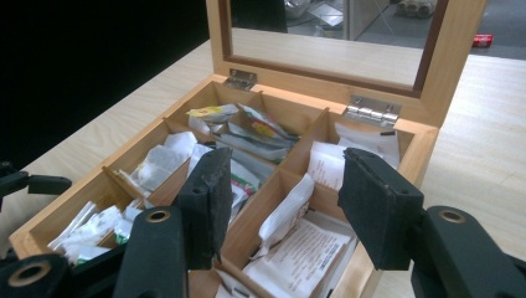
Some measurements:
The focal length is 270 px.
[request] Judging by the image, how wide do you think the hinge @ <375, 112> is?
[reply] 1.9 cm
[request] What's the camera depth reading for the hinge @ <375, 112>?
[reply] 20.5 cm
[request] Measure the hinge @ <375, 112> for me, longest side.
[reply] 3.8 cm
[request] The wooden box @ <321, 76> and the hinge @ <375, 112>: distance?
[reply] 5.3 cm
